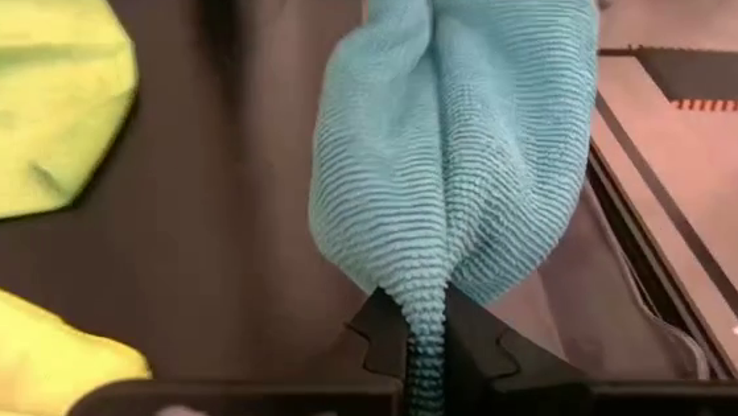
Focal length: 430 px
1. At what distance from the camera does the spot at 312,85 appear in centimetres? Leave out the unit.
45.0
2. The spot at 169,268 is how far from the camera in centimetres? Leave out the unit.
31.5
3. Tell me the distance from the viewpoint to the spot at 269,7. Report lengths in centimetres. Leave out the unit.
51.7
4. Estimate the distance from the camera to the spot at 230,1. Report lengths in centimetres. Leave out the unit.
51.3
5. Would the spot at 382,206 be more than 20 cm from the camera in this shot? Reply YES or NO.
NO
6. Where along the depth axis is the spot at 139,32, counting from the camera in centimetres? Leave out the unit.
45.8
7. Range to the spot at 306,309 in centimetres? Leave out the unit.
31.2
